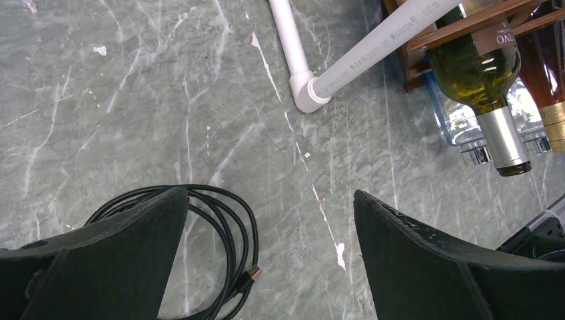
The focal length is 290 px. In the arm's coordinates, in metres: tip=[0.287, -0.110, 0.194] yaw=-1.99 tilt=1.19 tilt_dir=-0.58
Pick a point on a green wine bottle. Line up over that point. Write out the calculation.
Green wine bottle: at (476, 61)
Going straight down, the gripper lands at: (215, 218)
Gap right in the image ~ 0.209 m
Gap up in the image ~ 0.145 m
Image right, in the arm's axes = (cos(yaw), sin(yaw)) = (cos(-1.99), sin(-1.99)) = (-0.407, -0.913)
Image up, in the arm's axes = (-sin(yaw), cos(yaw)) = (0.913, -0.407)
Move = gap right * image right + gap up * image up = 0.209 * (-0.407, -0.913) + 0.145 * (0.913, -0.407) = (0.047, -0.250) m
New position = tip + move = (0.287, -0.110) + (0.047, -0.250) = (0.334, -0.360) m
Length of the move = sqrt(0.047**2 + (-0.250)**2) = 0.254 m
Already lined up (within 0.02 m)? 0.254 >= 0.02, so no
